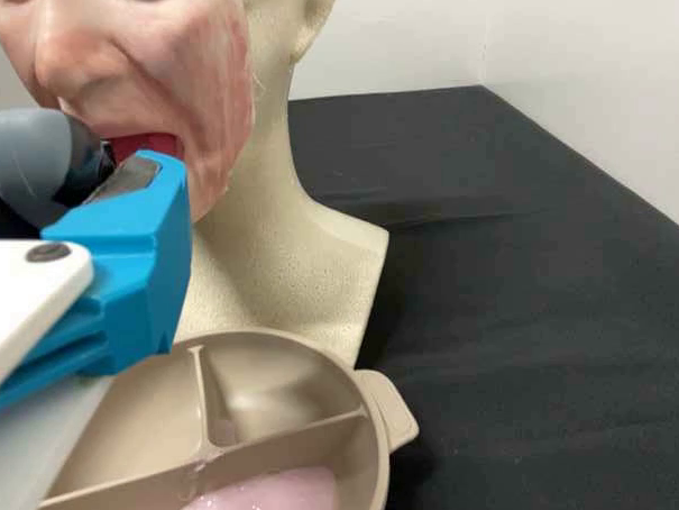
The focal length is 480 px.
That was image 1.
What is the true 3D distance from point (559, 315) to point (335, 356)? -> 0.198 metres.
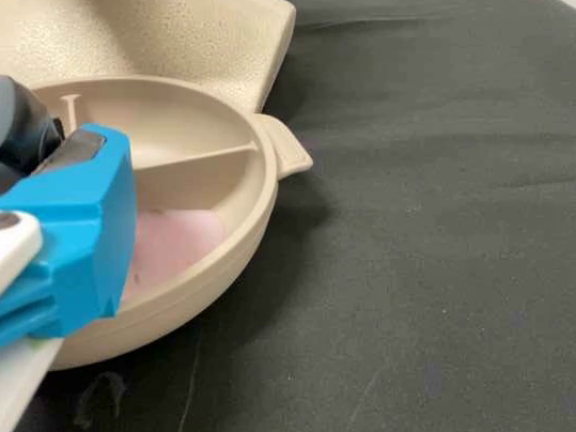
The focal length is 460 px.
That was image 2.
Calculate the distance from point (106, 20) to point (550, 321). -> 0.284 metres.
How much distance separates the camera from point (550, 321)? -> 0.197 metres.
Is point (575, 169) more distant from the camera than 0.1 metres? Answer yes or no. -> Yes.
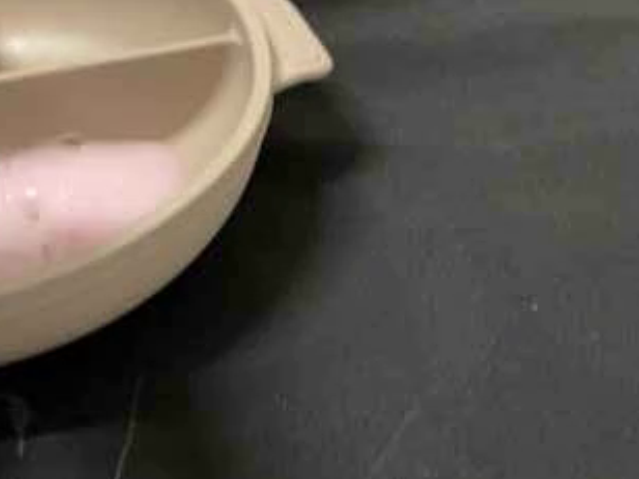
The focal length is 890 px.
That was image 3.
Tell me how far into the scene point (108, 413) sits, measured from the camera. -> 0.218 metres.
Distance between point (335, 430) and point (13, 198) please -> 0.114 metres.
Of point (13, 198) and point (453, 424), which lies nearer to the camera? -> Point (453, 424).
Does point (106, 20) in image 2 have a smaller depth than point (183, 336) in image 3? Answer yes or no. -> No.
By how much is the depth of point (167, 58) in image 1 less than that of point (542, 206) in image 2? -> 0.048 metres.
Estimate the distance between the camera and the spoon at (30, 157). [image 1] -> 0.091 metres.
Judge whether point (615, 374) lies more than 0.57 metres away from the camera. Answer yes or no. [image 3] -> No.
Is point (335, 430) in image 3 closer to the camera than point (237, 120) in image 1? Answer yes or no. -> Yes.
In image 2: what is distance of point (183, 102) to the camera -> 0.254 metres.
